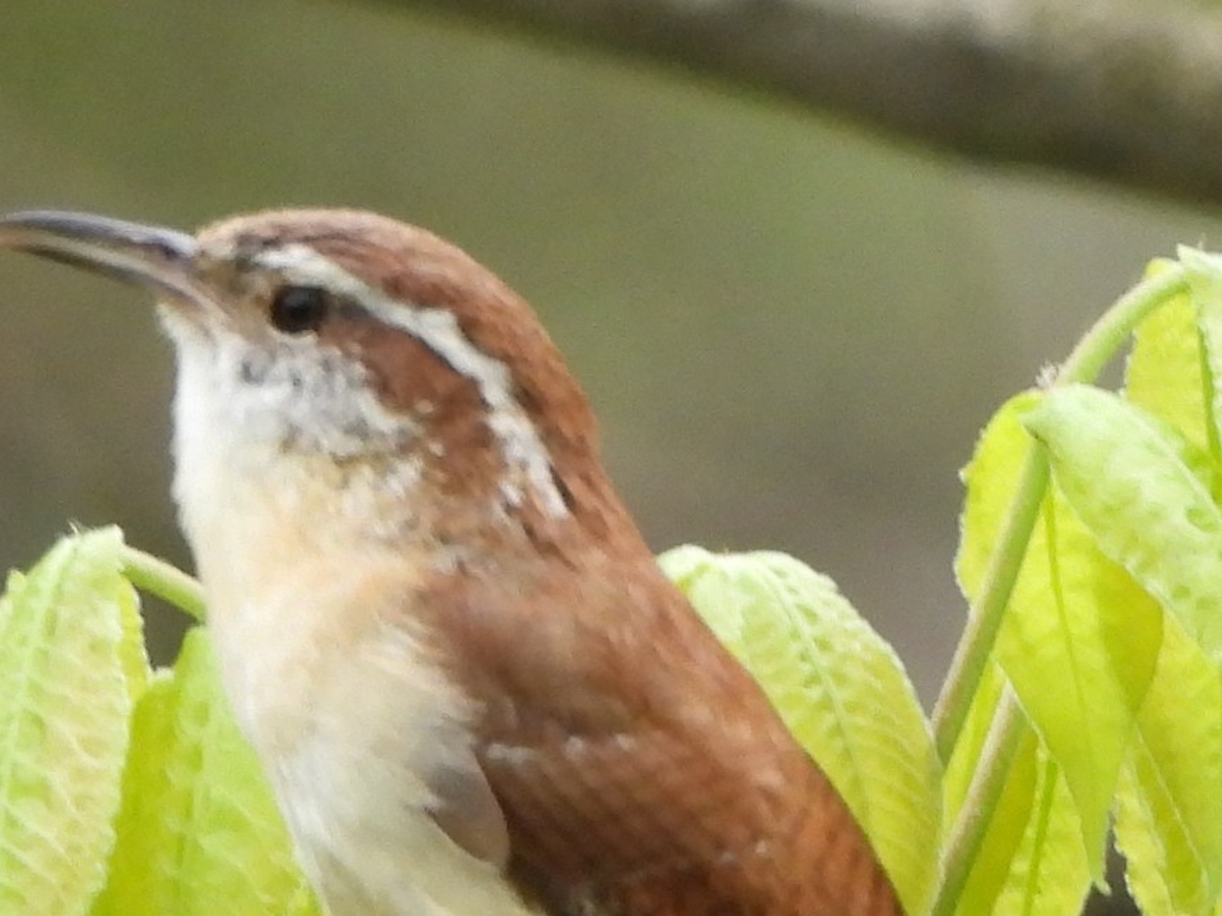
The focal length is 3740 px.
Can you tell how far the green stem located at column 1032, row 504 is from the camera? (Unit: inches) 11.1
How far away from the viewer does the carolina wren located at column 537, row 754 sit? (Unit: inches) 12.4
